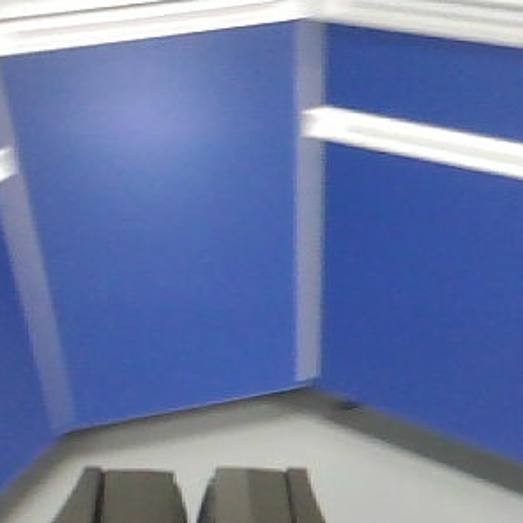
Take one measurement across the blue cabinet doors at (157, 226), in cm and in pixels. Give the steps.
True size ≈ 33.7 cm
Edge pixels: (39, 243), (296, 208)
Size in pixels = √((296 − 39)² + (243 − 208)²) = 259 px
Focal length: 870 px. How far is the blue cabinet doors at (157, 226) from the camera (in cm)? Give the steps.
Distance = focal length × true size / size in pixels = 870 × 33.7 / 259 = 113.2 cm
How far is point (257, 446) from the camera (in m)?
1.28
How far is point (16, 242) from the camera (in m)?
1.09
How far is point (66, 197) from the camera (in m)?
1.06
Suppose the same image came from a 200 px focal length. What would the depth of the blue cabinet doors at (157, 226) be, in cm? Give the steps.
Distance = focal length × true size / size in pixels = 200 × 33.7 / 259 = 26.0 cm
